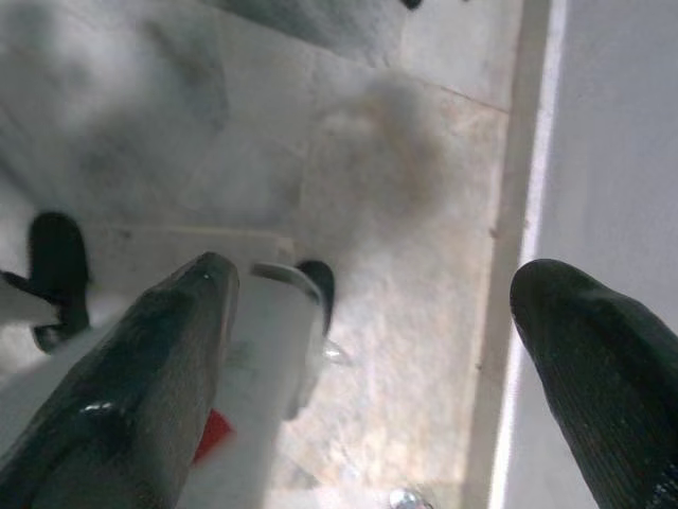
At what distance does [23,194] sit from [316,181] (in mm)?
404

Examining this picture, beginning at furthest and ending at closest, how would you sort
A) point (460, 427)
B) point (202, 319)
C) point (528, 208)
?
point (460, 427) → point (528, 208) → point (202, 319)

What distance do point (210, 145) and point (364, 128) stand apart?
0.718 ft

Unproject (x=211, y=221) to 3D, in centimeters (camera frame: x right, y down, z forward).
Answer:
(-18.0, -3.9, 61.2)

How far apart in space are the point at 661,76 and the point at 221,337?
0.450 metres

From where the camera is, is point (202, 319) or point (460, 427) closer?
point (202, 319)

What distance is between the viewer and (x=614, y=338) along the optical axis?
6.8 centimetres

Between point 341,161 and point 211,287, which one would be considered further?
point 341,161

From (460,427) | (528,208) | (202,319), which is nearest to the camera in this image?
(202,319)

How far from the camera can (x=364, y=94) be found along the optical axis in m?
0.614

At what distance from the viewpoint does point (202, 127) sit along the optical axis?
60.5 centimetres

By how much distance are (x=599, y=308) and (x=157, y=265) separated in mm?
617

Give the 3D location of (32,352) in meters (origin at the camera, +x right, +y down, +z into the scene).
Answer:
(-0.429, 0.145, 0.607)

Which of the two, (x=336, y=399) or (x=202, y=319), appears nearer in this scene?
(x=202, y=319)

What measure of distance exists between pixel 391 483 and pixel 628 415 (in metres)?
0.673

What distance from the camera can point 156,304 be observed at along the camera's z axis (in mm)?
73

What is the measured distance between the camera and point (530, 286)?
9.6cm

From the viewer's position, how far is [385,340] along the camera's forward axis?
2.083ft

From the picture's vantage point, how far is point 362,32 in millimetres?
610

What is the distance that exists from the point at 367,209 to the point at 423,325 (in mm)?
188

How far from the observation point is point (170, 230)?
61.1cm

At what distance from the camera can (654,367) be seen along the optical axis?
0.200 ft

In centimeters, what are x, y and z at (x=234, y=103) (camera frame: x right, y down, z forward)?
(-14.5, -20.3, 60.6)
